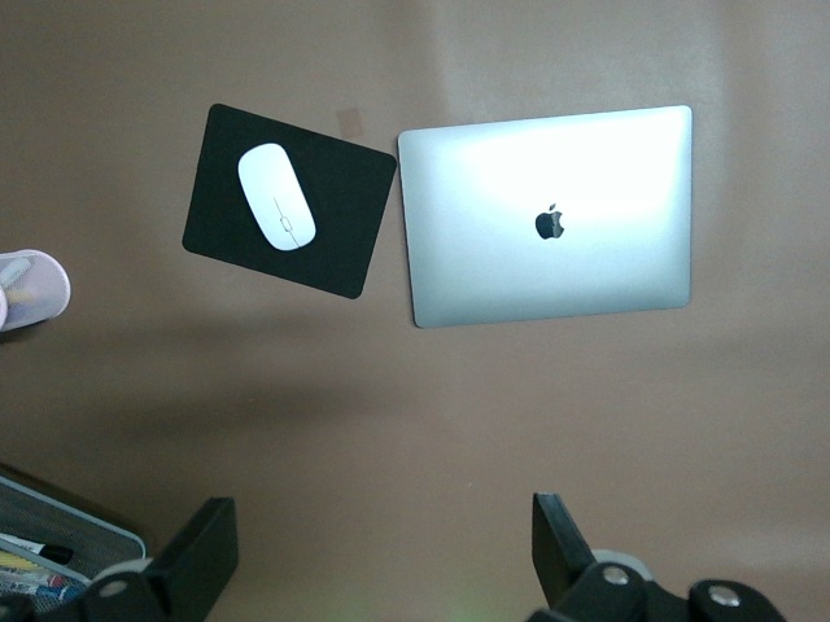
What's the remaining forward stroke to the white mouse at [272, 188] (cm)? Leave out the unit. 37.1
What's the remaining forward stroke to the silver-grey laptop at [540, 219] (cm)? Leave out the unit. 38.4
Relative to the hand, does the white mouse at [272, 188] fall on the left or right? left
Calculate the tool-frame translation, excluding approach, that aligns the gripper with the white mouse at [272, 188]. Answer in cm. 14.2 to the left, 16.3 up
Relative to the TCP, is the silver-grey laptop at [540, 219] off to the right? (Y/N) Y
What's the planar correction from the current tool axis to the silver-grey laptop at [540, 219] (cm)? 13.9 to the right, 13.2 up
